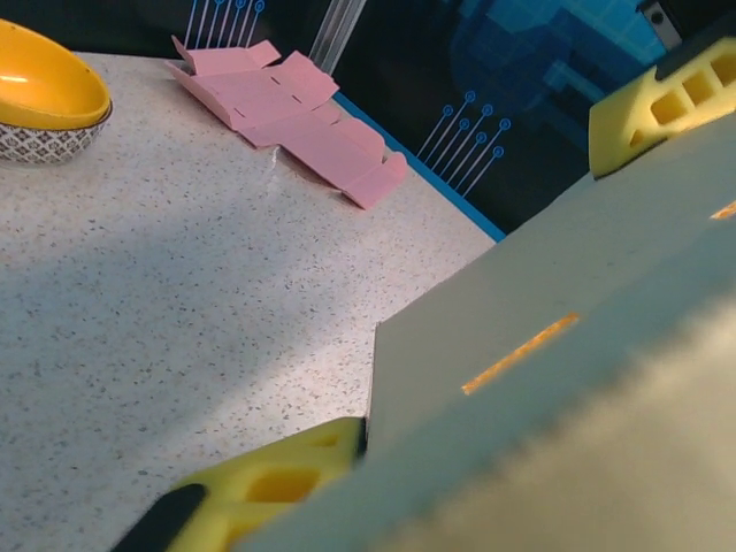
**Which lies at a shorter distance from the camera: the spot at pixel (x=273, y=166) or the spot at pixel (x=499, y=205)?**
The spot at pixel (x=273, y=166) sits closer.

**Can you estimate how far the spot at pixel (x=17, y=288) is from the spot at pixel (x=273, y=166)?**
~12.1in

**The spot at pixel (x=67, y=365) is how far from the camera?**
About 10.7in from the camera.

